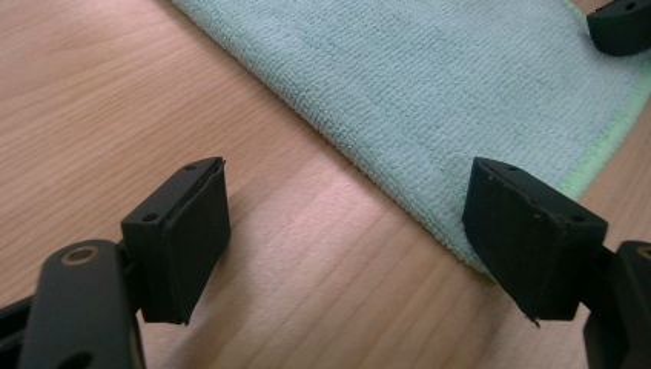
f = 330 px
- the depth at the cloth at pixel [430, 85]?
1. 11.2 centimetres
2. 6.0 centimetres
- 1
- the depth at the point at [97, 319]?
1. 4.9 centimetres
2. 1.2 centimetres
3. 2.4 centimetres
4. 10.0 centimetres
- 1
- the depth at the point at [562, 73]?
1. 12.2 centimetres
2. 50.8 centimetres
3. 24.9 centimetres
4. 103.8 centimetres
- 1
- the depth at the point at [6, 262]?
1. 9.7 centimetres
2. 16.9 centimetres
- 1
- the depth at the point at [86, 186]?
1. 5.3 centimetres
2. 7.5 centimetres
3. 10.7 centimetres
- 3
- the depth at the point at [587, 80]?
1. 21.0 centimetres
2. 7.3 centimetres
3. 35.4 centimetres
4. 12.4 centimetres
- 4
